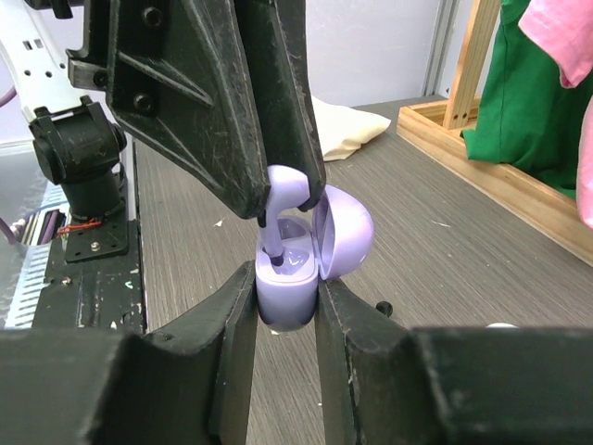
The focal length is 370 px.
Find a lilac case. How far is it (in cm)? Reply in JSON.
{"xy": [330, 249], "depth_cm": 11.1}
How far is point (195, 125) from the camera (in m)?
0.121
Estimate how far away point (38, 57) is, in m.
0.370
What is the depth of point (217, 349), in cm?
6.8
